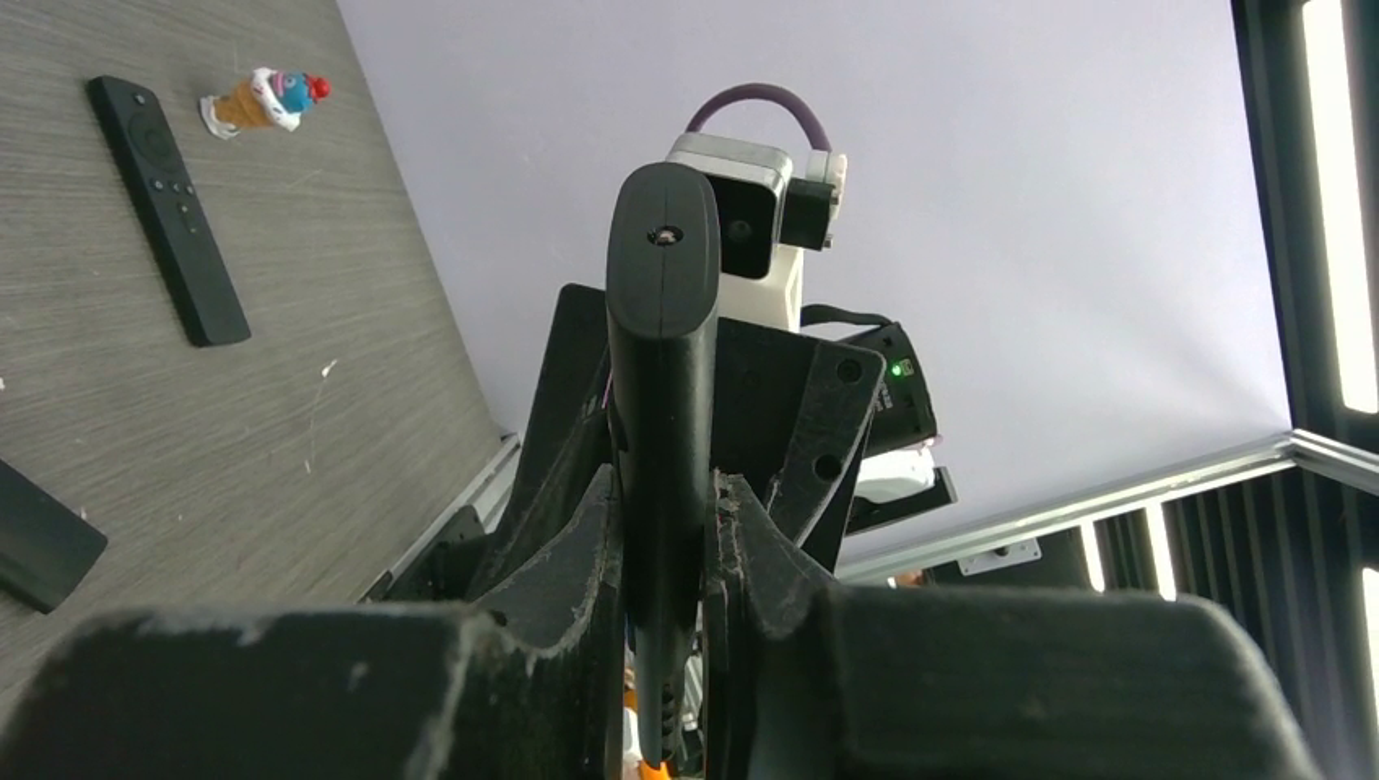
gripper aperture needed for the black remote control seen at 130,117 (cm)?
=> I'd say 3.3 centimeters.
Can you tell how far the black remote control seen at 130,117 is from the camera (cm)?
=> 37.8 centimeters.
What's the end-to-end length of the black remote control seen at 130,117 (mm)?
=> I'd guess 151 millimeters.
